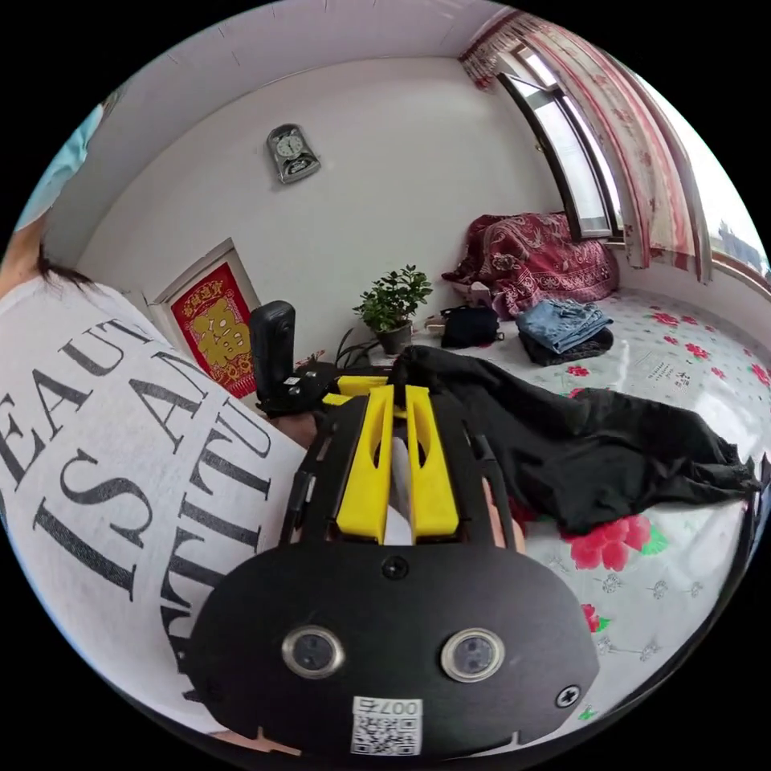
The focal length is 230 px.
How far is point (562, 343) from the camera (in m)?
0.743
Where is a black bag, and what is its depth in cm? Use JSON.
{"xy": [464, 328], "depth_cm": 120.4}
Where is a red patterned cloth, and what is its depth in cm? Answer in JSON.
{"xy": [526, 261], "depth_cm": 114.6}
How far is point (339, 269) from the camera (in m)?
1.493
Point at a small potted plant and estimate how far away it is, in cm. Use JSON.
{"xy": [392, 301], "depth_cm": 122.7}
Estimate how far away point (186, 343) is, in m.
1.600
